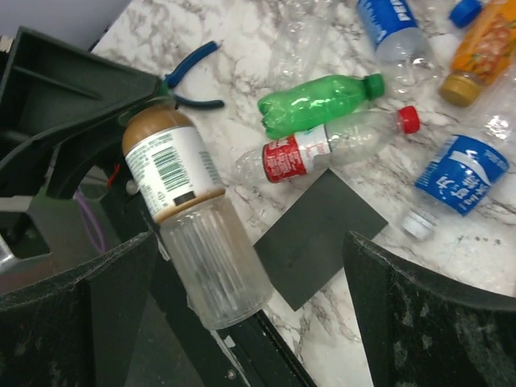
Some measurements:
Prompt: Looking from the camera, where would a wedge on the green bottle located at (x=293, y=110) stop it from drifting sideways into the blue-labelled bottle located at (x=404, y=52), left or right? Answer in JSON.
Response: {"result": "right"}

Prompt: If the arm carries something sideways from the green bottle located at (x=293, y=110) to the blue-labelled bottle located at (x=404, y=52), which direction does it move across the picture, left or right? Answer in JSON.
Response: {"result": "right"}

